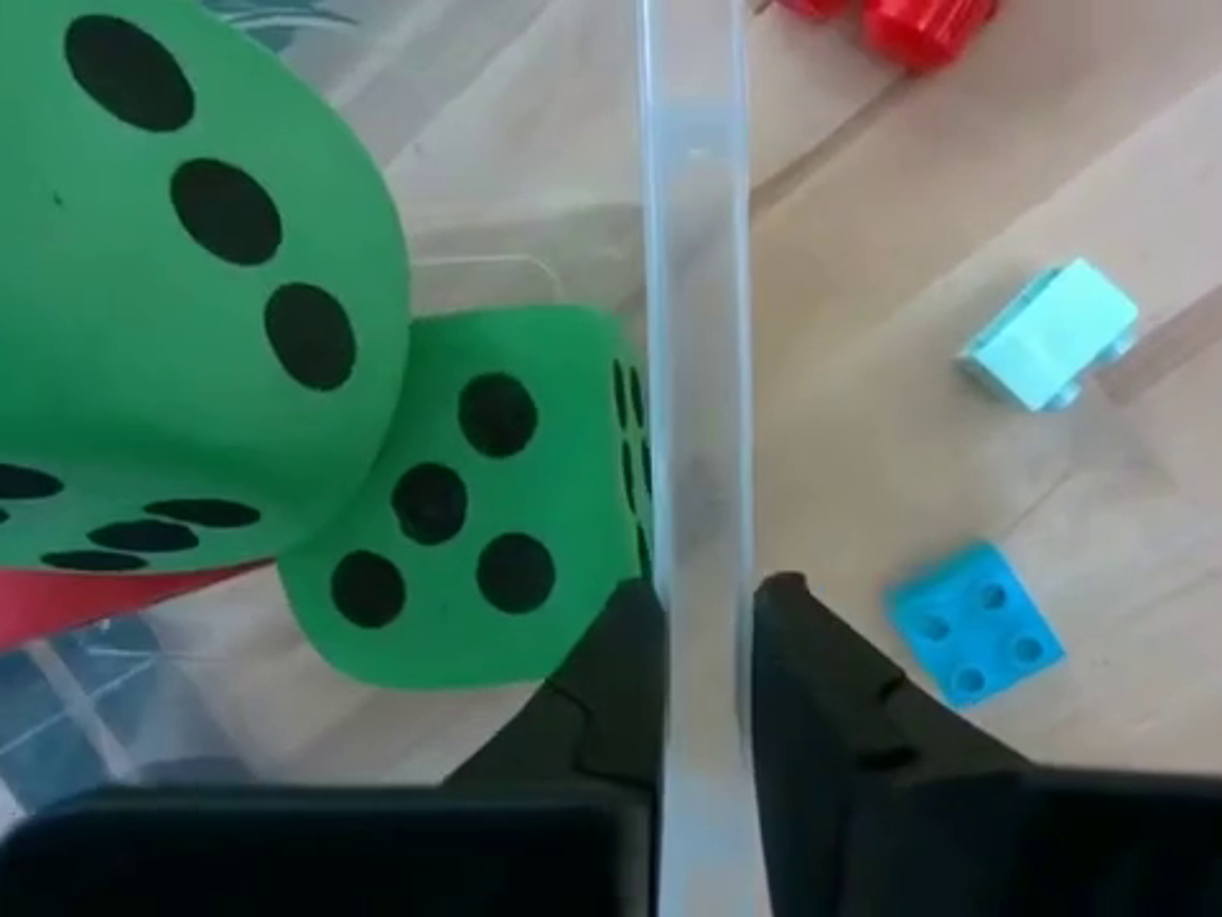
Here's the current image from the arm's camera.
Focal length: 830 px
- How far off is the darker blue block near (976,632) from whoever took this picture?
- 0.209 m
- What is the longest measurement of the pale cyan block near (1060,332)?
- 0.034 m
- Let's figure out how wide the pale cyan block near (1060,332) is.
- 0.022 m
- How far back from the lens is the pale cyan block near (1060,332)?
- 0.188 m
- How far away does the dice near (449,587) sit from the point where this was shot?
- 0.169 m
